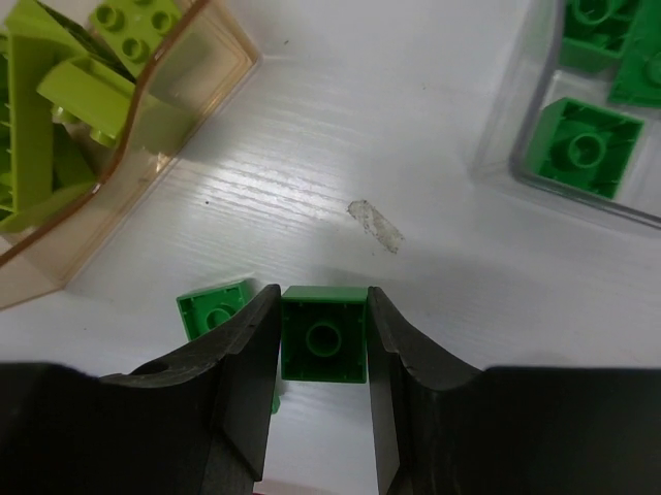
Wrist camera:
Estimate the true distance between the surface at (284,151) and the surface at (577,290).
about 148 millimetres
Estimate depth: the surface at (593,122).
about 154 millimetres
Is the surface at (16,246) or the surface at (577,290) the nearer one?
the surface at (16,246)
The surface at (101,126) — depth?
about 140 millimetres
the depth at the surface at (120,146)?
about 143 millimetres
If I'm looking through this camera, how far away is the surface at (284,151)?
about 186 millimetres
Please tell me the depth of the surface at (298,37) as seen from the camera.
about 179 millimetres
